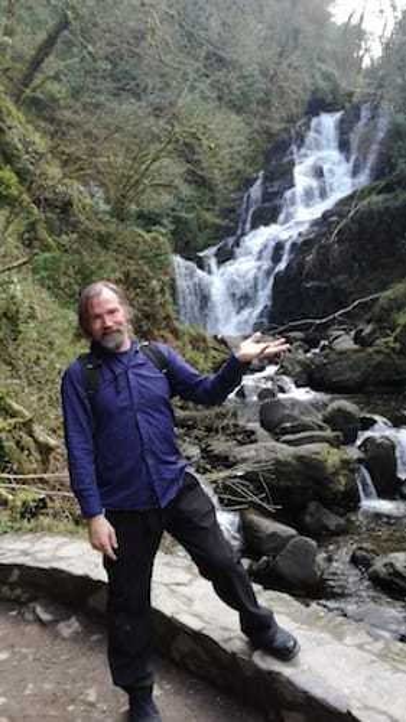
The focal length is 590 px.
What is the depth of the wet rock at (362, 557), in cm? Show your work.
Edge pixels: (369, 546), (356, 567)
Real size ≈ 27.6 cm
Size in pixels = √((369 - 356)² + (567 - 546)²) = 25 px
Distance from the camera = focal length · real size / size in pixels = 590 · 27.6 / 25 = 651.4 cm
